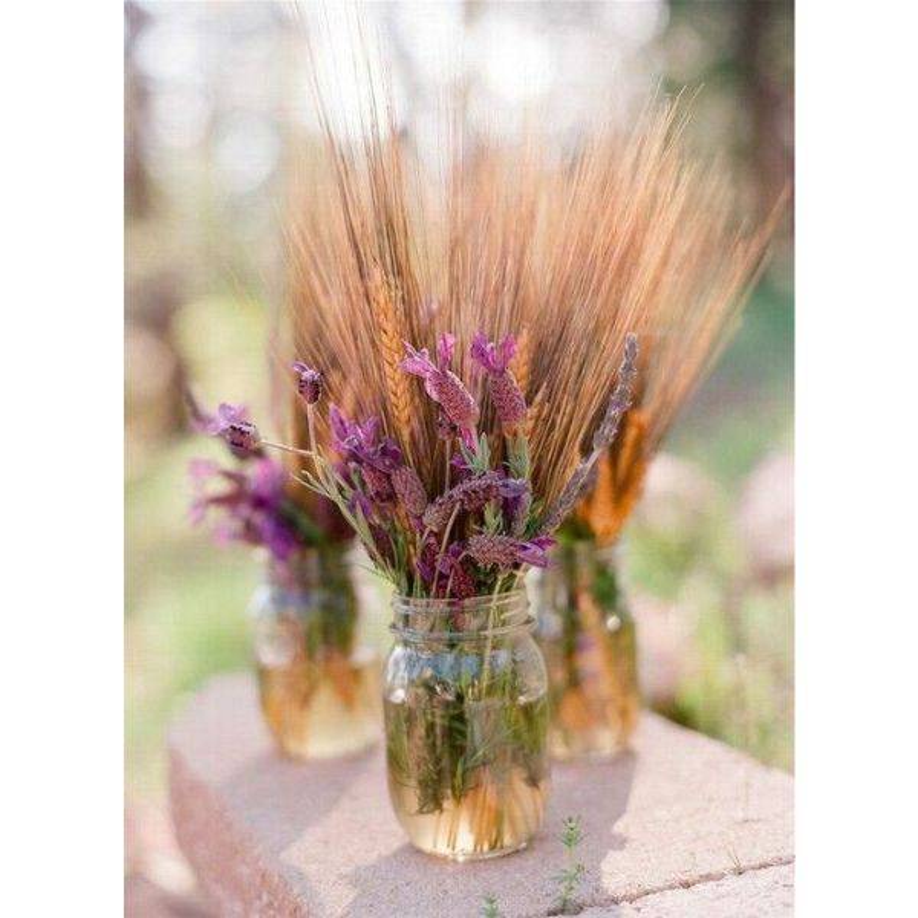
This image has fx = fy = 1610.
I wonder if the jar glass rim at [461, 615] is further away from the camera than the purple lavender flower at [247, 505]. Answer yes or no.
no
Compute the norm of the vector from the purple lavender flower at [247, 505] to the flower arrangement at [681, 329]. Use a full sentence.
The actual distance between the purple lavender flower at [247, 505] and the flower arrangement at [681, 329] is close to 0.299 m.
what is distance of the clear glass mason jar at [467, 724] to the camera
Use a full sentence.
From the viewpoint of this photo, the clear glass mason jar at [467, 724] is 0.772 m away.
Tell me which of the point at [605, 773] and the small green plant sprig at [569, 868] is more distant from the lens. Use a full sentence.
As for the point at [605, 773] and the small green plant sprig at [569, 868], the farther away is the point at [605, 773].
